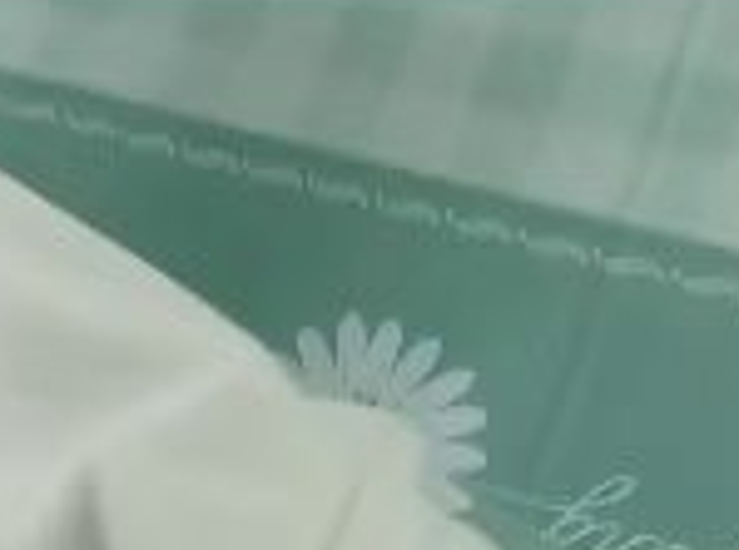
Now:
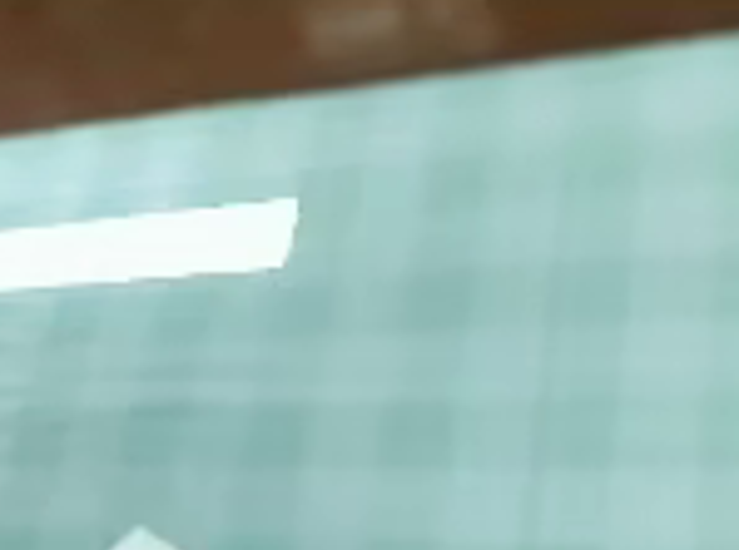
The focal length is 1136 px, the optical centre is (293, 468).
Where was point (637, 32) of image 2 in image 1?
out of view
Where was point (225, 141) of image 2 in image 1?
out of view
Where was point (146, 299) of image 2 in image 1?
out of view
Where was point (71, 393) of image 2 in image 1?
out of view
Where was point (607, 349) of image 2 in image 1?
out of view
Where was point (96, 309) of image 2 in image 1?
out of view
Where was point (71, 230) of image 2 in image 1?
out of view
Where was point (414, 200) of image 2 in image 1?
out of view
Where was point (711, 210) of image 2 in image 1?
out of view
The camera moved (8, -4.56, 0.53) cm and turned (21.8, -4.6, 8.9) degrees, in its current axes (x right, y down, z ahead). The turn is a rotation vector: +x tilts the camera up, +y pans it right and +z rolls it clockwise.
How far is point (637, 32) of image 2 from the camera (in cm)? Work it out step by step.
Match in image 1: out of view, so can't triangulate
Estimated depth ~ 62.1 cm
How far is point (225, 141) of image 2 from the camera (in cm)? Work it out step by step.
Match in image 1: out of view, so can't triangulate
Estimated depth ~ 71.0 cm
